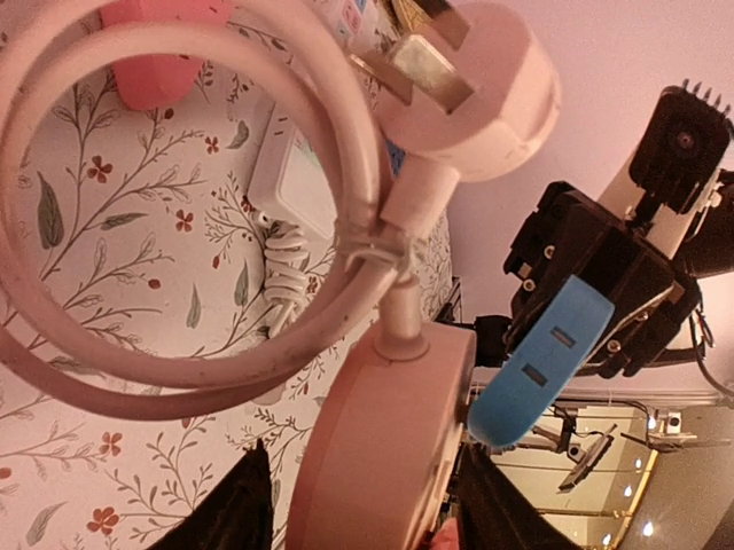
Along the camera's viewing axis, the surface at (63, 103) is 5.4 inches out.
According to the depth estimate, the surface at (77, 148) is 5.8 inches from the camera.
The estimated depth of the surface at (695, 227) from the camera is 7.0 inches.
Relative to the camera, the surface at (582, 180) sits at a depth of 27.3 inches.
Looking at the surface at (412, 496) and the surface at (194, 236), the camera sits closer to the surface at (412, 496).
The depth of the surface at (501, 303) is 33.4 inches.
